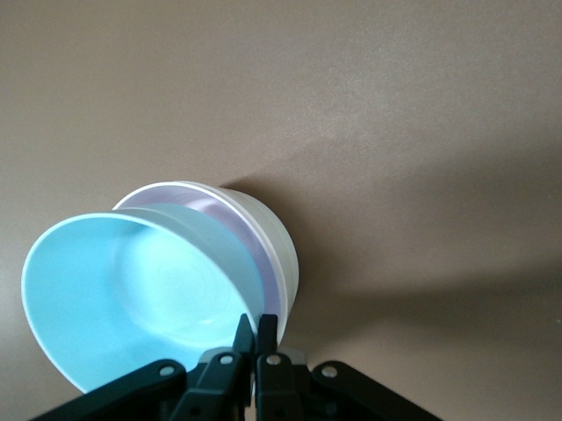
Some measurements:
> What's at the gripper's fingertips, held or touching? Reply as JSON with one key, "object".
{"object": "blue cup"}
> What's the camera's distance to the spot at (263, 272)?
0.179 metres, roughly.
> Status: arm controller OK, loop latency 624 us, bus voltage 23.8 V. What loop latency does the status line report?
624 us
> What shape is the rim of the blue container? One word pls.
Round
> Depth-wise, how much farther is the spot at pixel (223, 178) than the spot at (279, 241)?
The gap is 0.034 metres.
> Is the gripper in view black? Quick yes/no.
Yes, it's black.
